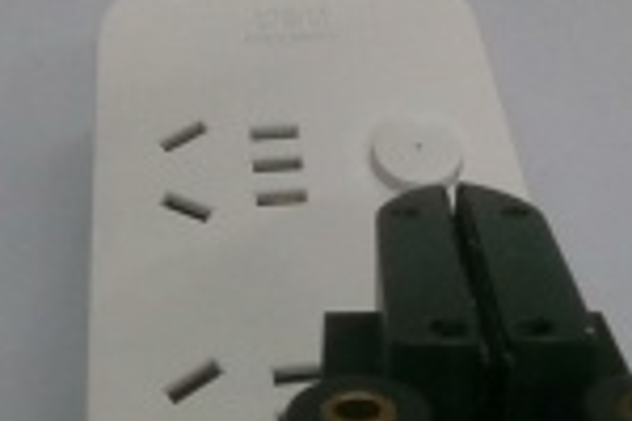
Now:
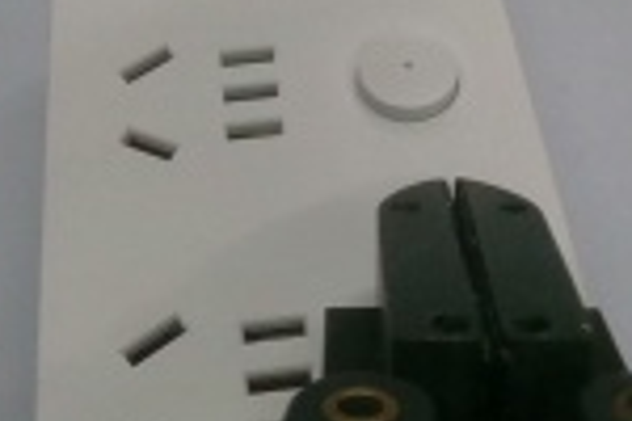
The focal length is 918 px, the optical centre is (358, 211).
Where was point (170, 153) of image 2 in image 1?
[205, 216]
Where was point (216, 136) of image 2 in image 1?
[248, 203]
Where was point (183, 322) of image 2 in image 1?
[219, 365]
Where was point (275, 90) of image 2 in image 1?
[300, 163]
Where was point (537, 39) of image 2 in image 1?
[521, 129]
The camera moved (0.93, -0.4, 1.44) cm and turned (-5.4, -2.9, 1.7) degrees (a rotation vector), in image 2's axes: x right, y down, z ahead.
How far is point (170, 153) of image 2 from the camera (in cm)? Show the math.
Same point in image 1: (205, 216)
Lens distortion: small
With the camera's turn undone = (205, 216) rotated by (5.4, 2.9, -1.7) degrees = (251, 133)
Parallax in x = 251 - 170 = 81 px
Pixels from centre = 251 - 358 = -107 px
Depth = (focal length * move right - pixels from centre * move ahead) / parallax = (918 * 0.93 - (-107) * 1.44) / 81 = (853.74 - (-154.08)) / 81 = 1007.82 / 81 = 12.4 cm
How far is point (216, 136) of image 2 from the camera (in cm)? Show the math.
Same point in image 1: (248, 203)
Lens distortion: small
With the camera's turn undone = (248, 203) rotated by (5.4, 2.9, -1.7) degrees = (293, 119)
Parallax in x = 293 - 216 = 77 px
Pixels from centre = 293 - 358 = -65 px
Depth = (focal length * move right - pixels from centre * move ahead) / parallax = (918 * 0.93 - (-65) * 1.44) / 77 = (853.74 - (-93.6)) / 77 = 947.34 / 77 = 12.3 cm
